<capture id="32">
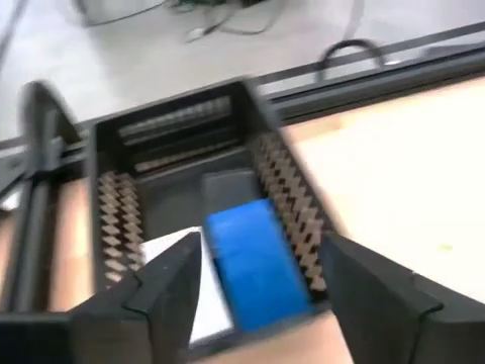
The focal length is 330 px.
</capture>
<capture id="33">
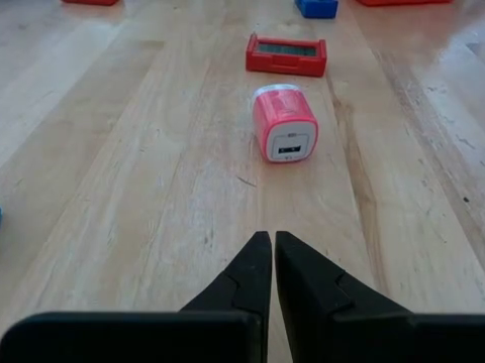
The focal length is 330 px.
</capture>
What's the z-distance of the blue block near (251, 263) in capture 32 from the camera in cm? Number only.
15.7
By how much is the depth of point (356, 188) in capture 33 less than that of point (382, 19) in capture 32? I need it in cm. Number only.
172.3
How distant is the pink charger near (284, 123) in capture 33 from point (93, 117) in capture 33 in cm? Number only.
12.6
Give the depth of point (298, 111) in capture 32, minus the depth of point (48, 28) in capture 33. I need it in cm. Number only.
-5.4
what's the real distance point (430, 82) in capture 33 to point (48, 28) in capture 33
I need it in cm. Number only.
34.6
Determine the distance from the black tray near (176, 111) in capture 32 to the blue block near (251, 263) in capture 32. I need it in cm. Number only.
12.1
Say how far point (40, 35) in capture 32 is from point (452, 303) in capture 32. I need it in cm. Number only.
275.1
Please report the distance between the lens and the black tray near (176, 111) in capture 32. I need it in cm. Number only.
22.5
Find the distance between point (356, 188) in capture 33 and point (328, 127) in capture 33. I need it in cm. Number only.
5.4
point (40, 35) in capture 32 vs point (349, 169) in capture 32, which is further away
point (40, 35) in capture 32
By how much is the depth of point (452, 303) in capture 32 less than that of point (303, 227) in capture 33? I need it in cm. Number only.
8.9
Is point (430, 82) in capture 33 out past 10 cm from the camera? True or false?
true
